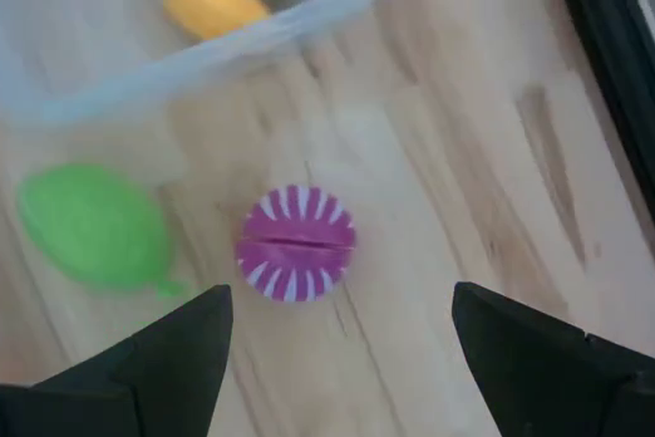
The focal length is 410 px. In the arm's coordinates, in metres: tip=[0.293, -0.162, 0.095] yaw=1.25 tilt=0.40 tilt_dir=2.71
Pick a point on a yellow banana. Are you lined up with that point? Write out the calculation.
Yellow banana: pixel (210, 25)
Spot straight below the gripper: (322, 276)
Offset right in the image ≈ -0.051 m
Offset up in the image ≈ 0.115 m
Image right, in the arm's axes = (cos(yaw), sin(yaw)) = (cos(1.25), sin(1.25)) = (0.315, 0.949)
Image up, in the arm's axes = (-sin(yaw), cos(yaw)) = (-0.949, 0.315)
Move = offset right × image right + offset up × image up = -0.051 × (0.315, 0.949) + 0.115 × (-0.949, 0.315) = (-0.125, -0.012) m
New position = tip + move = (0.293, -0.162) + (-0.125, -0.012) = (0.168, -0.174) m
Length of the move = √((-0.125)² + (-0.012)²) = 0.126 m
Lined up (within 0.02 m)? 0.126 ≥ 0.02, so no
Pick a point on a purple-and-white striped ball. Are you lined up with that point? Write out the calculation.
Purple-and-white striped ball: pixel (296, 244)
Spot straight below the gripper: (322, 276)
Offset right in the image ≈ -0.011 m
Offset up in the image ≈ 0.014 m
Image right, in the arm's axes = (cos(yaw), sin(yaw)) = (cos(1.25), sin(1.25)) = (0.315, 0.949)
Image up, in the arm's axes = (-sin(yaw), cos(yaw)) = (-0.949, 0.315)
Move = offset right × image right + offset up × image up = -0.011 × (0.315, 0.949) + 0.014 × (-0.949, 0.315) = (-0.017, -0.006) m
New position = tip + move = (0.293, -0.162) + (-0.017, -0.006) = (0.276, -0.168) m
Length of the move = √((-0.017)² + (-0.006)²) = 0.018 m
Lined up (within 0.02 m)? 0.018 < 0.02, so yes
